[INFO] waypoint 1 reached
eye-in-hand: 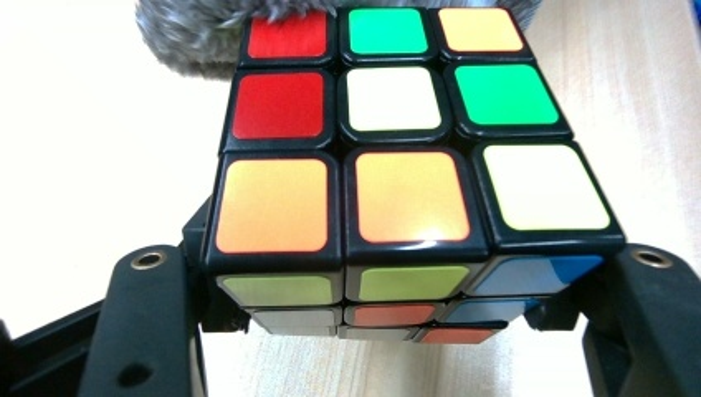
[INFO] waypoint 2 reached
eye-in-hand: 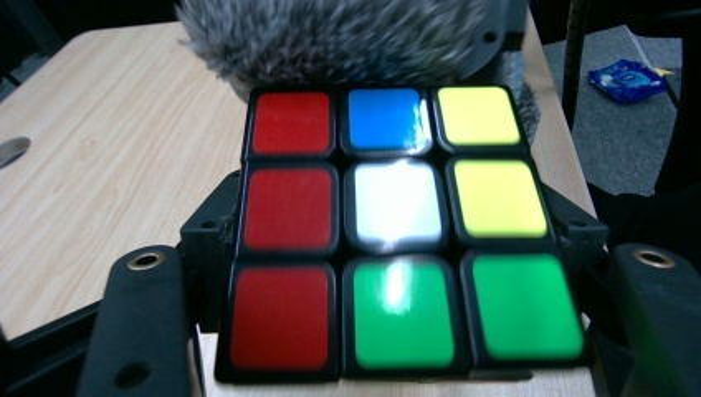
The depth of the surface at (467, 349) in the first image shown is 13.4 cm.
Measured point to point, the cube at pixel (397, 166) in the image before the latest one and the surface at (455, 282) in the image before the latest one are 2.1 cm apart.
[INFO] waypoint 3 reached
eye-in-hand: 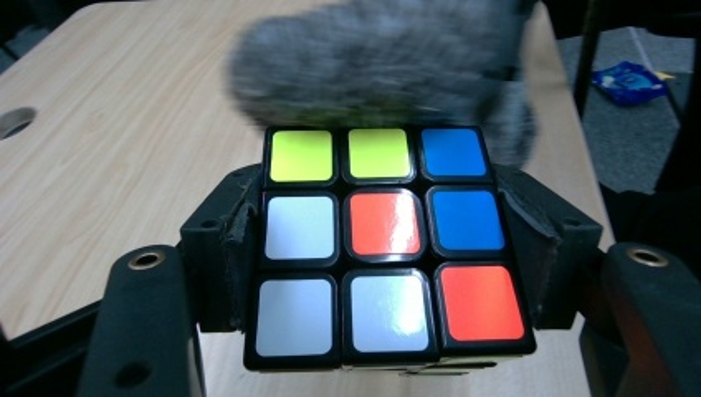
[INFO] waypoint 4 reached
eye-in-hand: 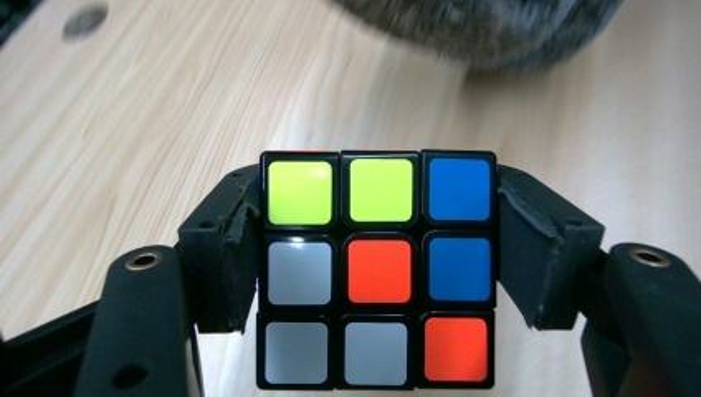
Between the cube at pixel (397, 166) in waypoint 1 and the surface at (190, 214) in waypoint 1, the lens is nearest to the cube at pixel (397, 166) in waypoint 1.
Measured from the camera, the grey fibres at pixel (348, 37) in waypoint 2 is 9.2 cm away.
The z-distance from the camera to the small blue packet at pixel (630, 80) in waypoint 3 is 125.4 cm.
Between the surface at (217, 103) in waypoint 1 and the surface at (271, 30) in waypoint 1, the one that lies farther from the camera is the surface at (217, 103) in waypoint 1.
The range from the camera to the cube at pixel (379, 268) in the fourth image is 9.1 cm.
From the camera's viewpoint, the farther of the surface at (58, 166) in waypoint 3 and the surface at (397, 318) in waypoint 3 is the surface at (58, 166) in waypoint 3.
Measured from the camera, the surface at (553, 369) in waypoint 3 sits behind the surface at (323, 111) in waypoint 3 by 7.5 cm.
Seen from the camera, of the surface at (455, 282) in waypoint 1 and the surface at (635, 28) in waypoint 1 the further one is the surface at (635, 28) in waypoint 1.
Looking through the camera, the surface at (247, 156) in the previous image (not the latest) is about 28.5 cm away.
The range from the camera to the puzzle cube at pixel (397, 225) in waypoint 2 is 7.1 cm.
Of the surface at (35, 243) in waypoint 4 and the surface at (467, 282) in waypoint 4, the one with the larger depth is the surface at (35, 243) in waypoint 4.
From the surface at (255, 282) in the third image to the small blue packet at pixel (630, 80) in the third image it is 160.7 cm.
